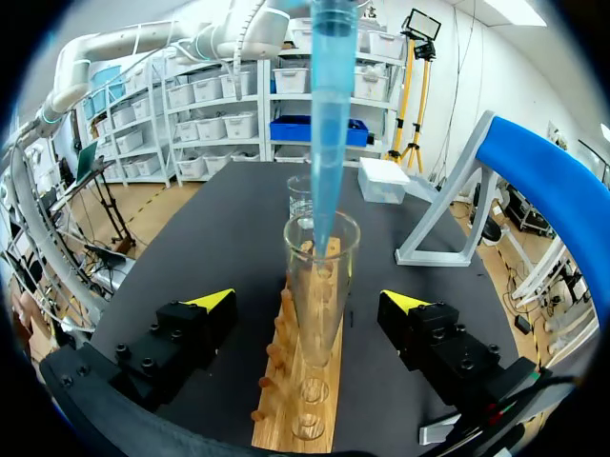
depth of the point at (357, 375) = 6.8 in.
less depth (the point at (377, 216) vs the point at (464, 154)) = The point at (464, 154).
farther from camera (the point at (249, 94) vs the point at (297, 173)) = The point at (249, 94).
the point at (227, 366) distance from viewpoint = 6.9 in.
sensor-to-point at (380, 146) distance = 65.4 in.
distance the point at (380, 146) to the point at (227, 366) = 73.8 in.
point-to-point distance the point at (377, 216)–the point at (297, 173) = 10.7 in.
